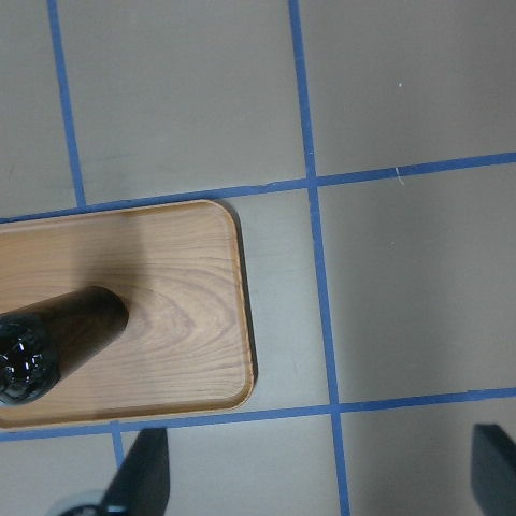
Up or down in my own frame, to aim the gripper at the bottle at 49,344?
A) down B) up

A) down

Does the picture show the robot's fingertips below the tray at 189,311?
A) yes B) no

A) yes

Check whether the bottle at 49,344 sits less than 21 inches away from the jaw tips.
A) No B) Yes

B) Yes

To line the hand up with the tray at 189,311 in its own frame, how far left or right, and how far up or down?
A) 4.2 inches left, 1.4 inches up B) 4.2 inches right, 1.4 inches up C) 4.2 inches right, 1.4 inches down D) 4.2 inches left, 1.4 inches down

D) 4.2 inches left, 1.4 inches down

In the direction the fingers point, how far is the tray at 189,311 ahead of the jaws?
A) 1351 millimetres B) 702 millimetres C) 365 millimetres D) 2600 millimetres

C) 365 millimetres

